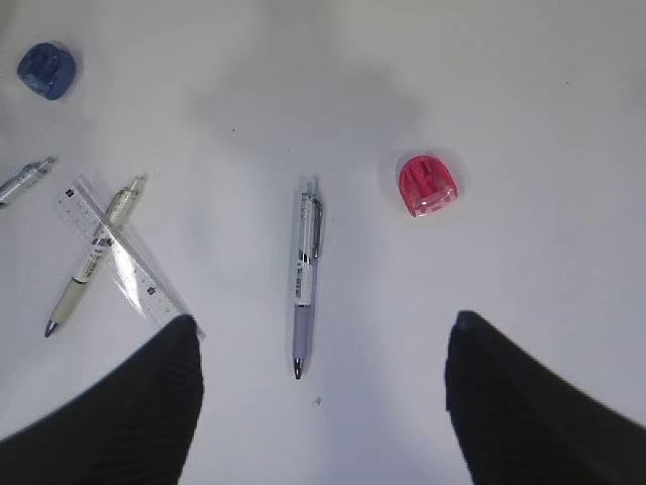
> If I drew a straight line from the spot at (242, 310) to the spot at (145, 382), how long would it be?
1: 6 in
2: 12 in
2
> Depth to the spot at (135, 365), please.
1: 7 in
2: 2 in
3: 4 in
3
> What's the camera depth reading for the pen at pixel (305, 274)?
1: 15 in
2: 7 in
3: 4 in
1
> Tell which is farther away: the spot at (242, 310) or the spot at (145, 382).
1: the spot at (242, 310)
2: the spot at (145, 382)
1
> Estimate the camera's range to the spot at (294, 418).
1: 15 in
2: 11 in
1
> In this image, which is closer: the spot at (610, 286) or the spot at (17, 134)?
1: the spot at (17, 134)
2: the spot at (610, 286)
2
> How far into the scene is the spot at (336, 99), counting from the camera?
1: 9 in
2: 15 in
2
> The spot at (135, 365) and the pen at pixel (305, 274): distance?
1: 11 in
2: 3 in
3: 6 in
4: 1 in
1
